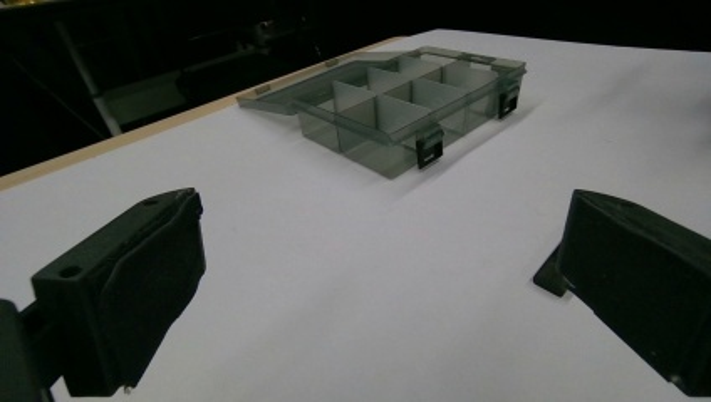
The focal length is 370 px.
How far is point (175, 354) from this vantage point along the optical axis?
0.182 metres

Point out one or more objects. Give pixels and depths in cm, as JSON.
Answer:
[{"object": "box", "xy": [403, 104], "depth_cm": 30.4}]

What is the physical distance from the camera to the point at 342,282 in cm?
21.0

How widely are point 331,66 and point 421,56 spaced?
0.480 feet

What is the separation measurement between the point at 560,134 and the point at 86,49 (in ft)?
5.441

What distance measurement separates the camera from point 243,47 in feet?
5.077

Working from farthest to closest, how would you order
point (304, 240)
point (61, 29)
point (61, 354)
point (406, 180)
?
1. point (61, 29)
2. point (406, 180)
3. point (304, 240)
4. point (61, 354)

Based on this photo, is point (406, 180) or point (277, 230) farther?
point (406, 180)

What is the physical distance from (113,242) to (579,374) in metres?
0.180

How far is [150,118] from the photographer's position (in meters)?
1.510

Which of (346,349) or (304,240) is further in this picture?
(304,240)

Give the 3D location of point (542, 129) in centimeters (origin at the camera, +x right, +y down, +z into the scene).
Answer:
(17.1, -6.6, 33.2)

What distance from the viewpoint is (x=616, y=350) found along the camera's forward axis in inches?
6.40

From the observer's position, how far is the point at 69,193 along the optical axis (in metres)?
0.320

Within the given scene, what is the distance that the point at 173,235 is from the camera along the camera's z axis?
0.252 feet

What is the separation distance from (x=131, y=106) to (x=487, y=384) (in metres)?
1.686

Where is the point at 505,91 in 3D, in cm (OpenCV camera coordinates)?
(13.9, -10.2, 33.6)

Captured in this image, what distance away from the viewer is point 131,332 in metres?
0.065
